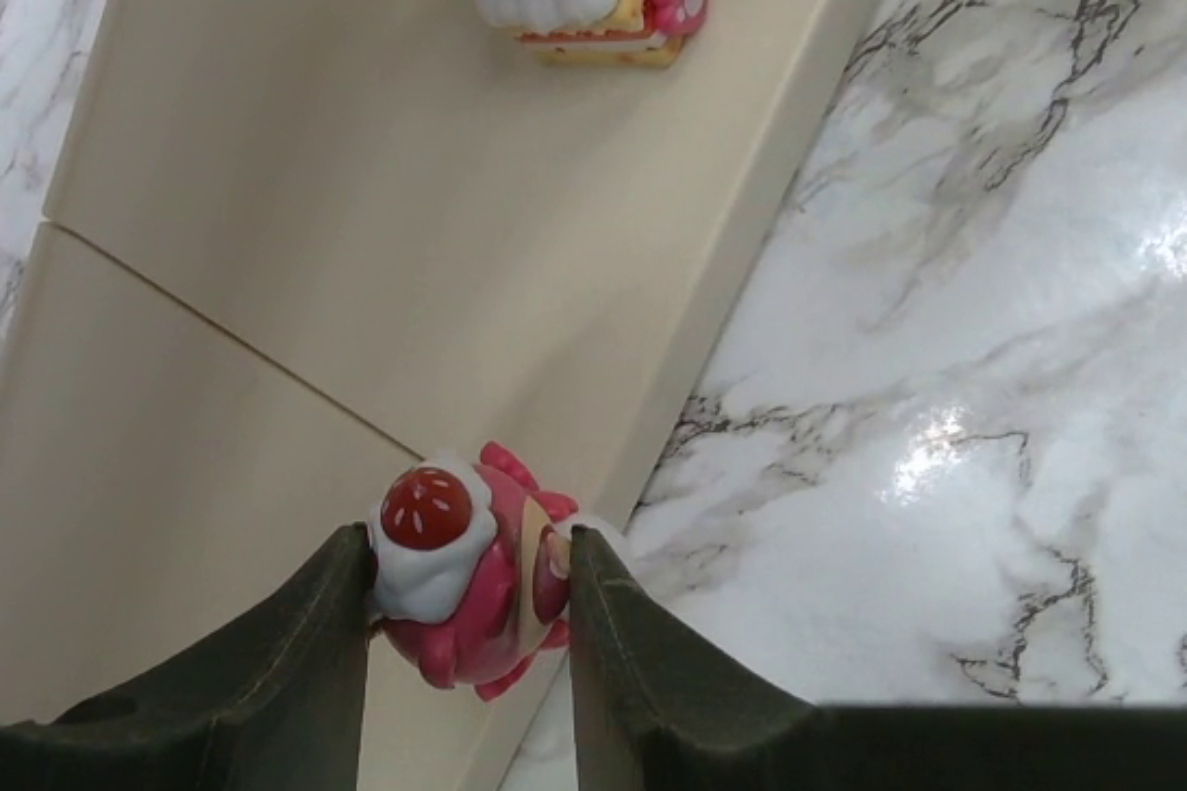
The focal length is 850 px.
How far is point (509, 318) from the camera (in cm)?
20.3
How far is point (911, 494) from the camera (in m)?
0.179
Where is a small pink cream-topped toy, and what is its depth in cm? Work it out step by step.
Pixel: (468, 537)
Endpoints: (462, 683), (477, 465)
Size in pixels = √((477 − 462)² + (683 − 465)²) = 219 px
Actual size ≈ 3.6 cm
Distance = focal length × actual size ÷ size in pixels = 850 × 3.6 ÷ 219 = 14.0 cm
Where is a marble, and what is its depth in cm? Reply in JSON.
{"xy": [922, 494], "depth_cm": 17.8}
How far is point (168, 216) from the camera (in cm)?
27.2
